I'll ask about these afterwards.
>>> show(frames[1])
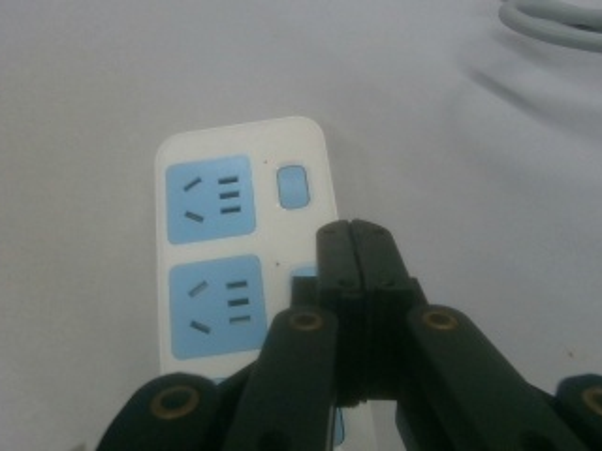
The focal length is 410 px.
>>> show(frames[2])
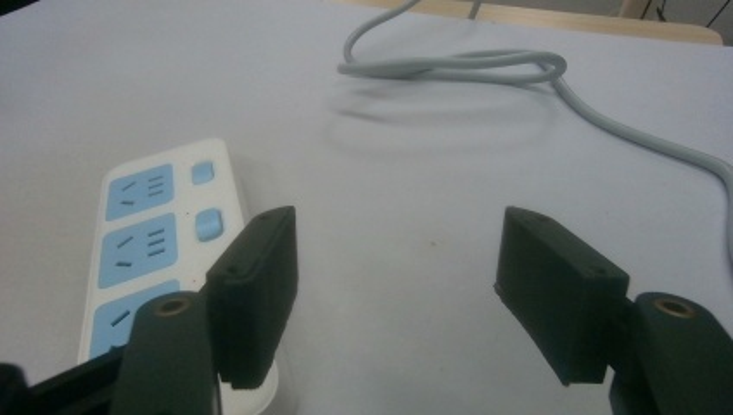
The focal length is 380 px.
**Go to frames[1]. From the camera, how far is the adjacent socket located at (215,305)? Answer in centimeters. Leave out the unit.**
14.7

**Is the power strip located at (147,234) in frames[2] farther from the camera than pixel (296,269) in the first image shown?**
Yes.

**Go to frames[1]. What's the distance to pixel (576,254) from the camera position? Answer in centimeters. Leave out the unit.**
17.4

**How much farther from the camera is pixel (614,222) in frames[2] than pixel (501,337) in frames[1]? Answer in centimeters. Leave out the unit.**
3.3

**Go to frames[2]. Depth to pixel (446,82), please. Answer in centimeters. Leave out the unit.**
30.1

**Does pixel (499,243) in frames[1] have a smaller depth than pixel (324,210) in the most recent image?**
Yes.

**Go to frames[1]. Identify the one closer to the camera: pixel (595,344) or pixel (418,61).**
pixel (595,344)

